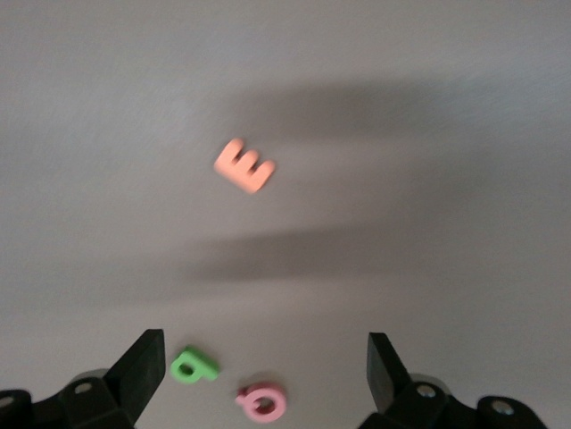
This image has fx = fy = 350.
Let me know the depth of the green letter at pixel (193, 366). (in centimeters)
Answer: Approximately 26.1cm.
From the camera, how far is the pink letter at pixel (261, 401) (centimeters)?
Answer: Approximately 27.0cm.
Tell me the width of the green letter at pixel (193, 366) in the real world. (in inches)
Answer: Approximately 1.3in.
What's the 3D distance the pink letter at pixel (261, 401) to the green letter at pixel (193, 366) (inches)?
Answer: Approximately 2.4in.
